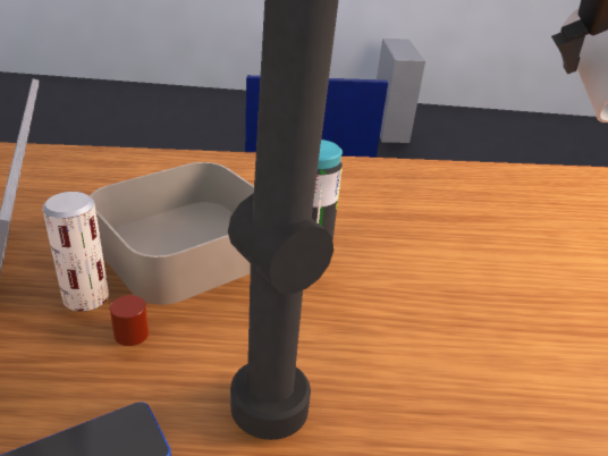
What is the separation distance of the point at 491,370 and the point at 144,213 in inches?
19.78

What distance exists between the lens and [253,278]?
1.396 feet

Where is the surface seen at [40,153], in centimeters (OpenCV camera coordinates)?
(-47.6, -13.5, 96.2)

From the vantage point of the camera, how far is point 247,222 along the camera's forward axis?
0.408m

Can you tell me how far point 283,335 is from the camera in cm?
44.5

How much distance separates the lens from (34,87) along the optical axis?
0.641 meters

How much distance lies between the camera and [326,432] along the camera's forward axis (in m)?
0.507

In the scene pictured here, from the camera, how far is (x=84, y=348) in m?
0.567

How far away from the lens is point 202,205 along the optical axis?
83.8 centimetres

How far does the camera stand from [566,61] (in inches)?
21.42

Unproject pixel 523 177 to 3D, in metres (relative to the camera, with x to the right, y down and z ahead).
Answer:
(0.377, -0.086, 1.004)

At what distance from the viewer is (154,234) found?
761 mm

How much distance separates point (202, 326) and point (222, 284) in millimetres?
80

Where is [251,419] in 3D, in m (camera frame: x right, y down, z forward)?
(-0.047, 0.169, 0.479)
